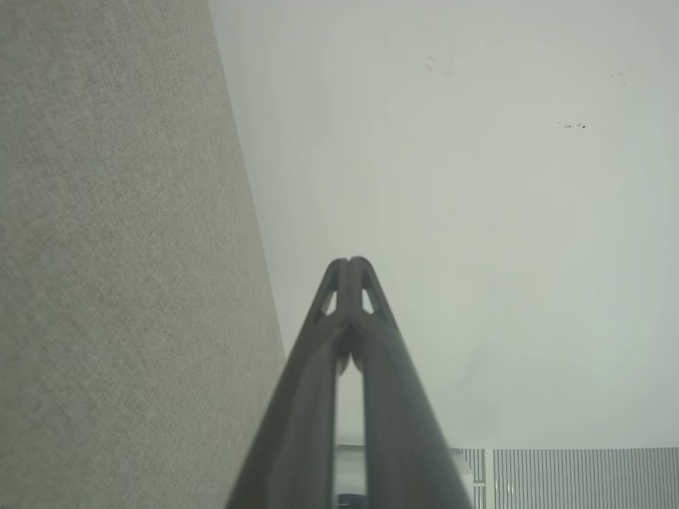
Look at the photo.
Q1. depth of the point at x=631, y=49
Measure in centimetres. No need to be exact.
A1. 45

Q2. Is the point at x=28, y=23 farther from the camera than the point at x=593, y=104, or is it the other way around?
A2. point at x=593, y=104

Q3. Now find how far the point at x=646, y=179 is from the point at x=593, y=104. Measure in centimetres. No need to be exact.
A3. 17

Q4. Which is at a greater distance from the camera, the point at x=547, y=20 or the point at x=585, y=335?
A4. point at x=585, y=335

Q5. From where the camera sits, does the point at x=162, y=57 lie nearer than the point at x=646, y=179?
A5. Yes.

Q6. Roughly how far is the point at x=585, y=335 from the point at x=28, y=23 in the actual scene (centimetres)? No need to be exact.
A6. 93

